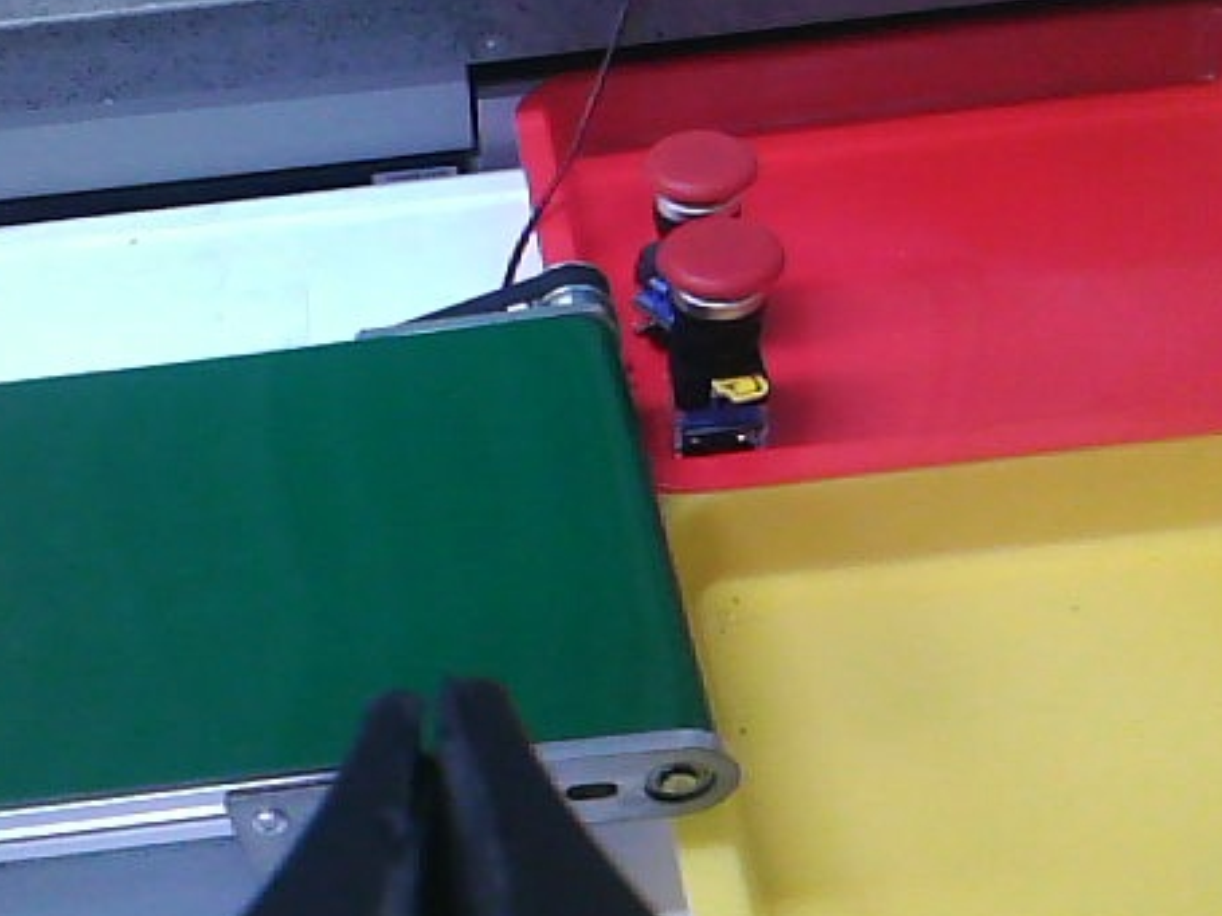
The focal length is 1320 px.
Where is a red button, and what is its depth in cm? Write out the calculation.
Pixel: (718, 259)
Edge pixels: (656, 260), (782, 260)
Apparent size = 782 - 656 = 126 px
Physical size ~ 3.7 cm
Distance = focal length * physical size / apparent size = 1320 * 3.7 / 126 = 38.8 cm
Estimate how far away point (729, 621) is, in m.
0.396
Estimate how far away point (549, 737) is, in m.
0.296
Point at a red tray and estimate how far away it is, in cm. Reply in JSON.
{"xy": [1029, 213], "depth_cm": 52.5}
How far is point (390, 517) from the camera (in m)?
0.349
